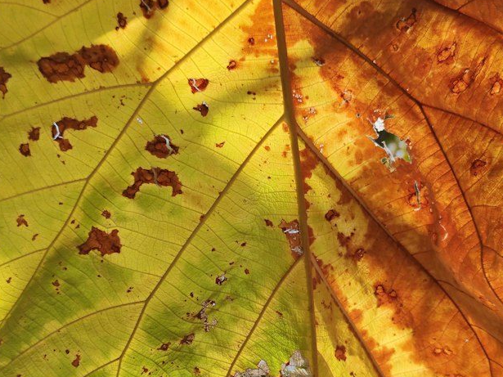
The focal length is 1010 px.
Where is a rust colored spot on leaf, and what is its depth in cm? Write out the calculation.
Position in the image: (78, 62)
Edge pixels: (39, 69), (117, 55)
Span in the image = √((117 - 39)² + (69 - 55)²) = 79 px
Physical span ≈ 1.6 cm
Depth = focal length × physical span / span in the image = 1010 × 1.6 / 79 = 20.5 cm
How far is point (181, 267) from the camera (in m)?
0.210
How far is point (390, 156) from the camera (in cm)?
21.5
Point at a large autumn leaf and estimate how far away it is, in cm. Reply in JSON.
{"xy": [271, 254], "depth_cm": 21.4}
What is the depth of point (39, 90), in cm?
20.0
